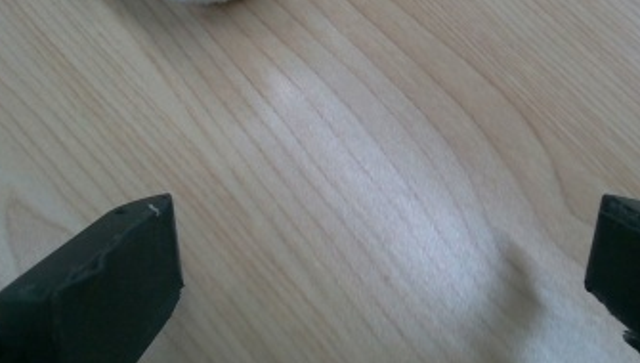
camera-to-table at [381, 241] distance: 4.6 inches
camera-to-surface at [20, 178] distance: 5.0 inches
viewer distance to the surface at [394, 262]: 4.5 inches
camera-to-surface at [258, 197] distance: 4.8 inches
